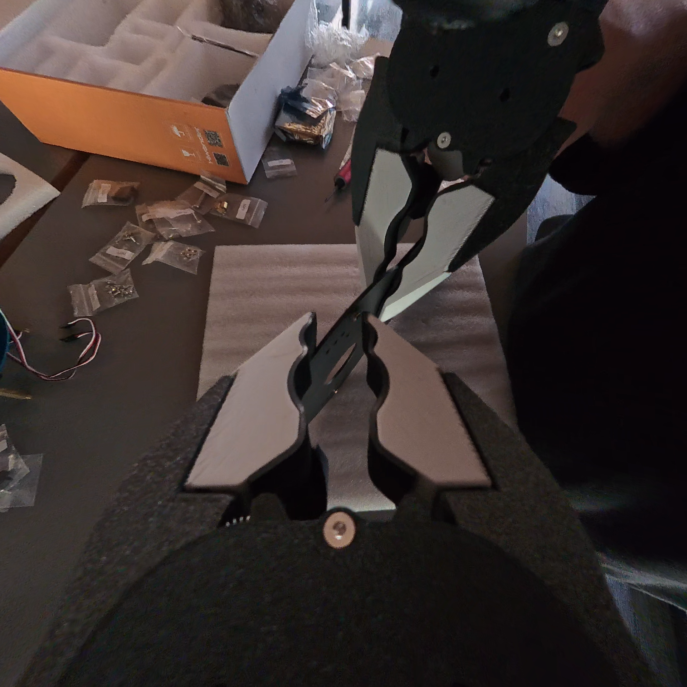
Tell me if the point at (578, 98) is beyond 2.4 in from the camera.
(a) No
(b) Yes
b
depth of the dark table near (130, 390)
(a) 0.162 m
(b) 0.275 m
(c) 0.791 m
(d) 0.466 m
b
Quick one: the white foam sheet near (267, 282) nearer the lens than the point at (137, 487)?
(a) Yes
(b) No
b
